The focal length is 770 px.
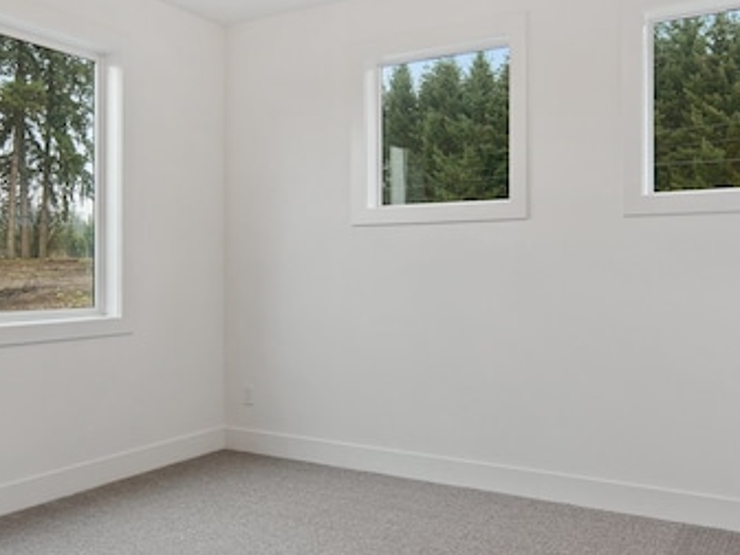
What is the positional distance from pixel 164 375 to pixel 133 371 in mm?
235

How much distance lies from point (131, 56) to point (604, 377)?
3.05m

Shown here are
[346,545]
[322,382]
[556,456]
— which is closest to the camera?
[346,545]

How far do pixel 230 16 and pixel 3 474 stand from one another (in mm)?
2892

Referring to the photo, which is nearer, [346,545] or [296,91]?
[346,545]

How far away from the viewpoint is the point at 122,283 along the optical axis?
167 inches

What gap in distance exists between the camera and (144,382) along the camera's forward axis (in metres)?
4.37

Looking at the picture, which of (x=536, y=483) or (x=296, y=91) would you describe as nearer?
(x=536, y=483)

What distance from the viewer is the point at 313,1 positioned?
446cm

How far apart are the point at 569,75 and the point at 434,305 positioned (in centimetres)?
136

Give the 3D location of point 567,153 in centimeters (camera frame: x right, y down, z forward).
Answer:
(96, -61, 374)

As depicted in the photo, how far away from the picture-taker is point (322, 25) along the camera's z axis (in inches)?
178

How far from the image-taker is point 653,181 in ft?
11.8

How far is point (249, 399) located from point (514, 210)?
2068 mm

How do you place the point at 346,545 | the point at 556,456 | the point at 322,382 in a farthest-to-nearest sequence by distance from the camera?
the point at 322,382 → the point at 556,456 → the point at 346,545

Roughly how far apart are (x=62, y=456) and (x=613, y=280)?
2.84 m

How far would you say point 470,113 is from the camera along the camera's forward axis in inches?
163

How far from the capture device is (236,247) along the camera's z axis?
16.0ft

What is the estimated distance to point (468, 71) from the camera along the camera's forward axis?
4.14m

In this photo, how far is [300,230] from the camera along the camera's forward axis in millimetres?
4630

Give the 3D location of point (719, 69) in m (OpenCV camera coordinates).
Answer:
(1.59, -0.95, 3.45)

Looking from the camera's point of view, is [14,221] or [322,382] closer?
[14,221]

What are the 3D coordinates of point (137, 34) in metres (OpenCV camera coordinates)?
(-1.31, -1.37, 4.30)
